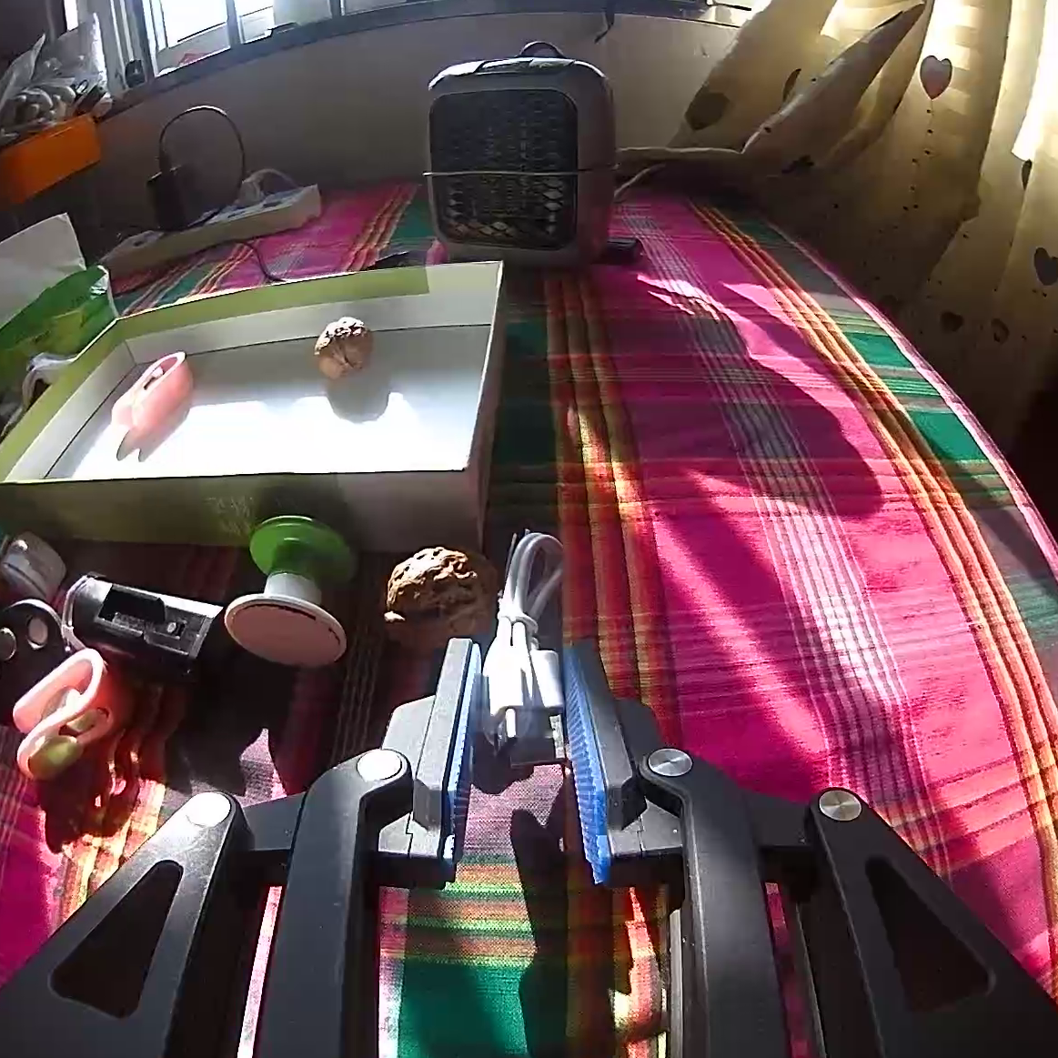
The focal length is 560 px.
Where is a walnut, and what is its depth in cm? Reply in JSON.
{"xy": [440, 593], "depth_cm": 13.6}
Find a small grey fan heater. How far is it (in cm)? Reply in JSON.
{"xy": [521, 133], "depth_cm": 25.6}
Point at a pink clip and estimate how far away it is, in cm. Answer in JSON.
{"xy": [163, 387], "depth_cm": 23.6}
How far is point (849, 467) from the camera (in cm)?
19.3
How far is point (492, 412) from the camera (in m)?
0.200
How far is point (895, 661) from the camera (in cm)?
13.6
